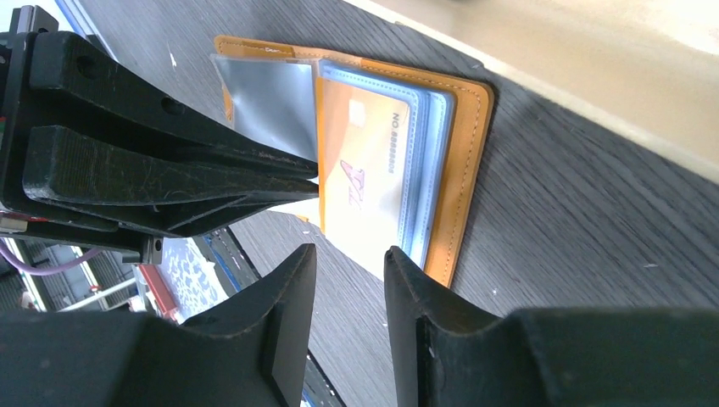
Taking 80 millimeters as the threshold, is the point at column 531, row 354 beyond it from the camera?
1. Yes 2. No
2. No
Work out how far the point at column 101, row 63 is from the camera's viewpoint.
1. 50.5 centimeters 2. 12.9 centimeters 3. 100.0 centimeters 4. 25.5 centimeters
2. 12.9 centimeters
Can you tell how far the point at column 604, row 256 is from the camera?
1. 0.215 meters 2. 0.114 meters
2. 0.114 meters
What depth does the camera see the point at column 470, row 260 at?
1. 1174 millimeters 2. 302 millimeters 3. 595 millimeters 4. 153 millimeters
4. 153 millimeters
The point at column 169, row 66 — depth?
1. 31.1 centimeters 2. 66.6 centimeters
1. 31.1 centimeters
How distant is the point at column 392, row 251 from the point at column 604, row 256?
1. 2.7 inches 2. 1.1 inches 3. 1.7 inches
1. 2.7 inches
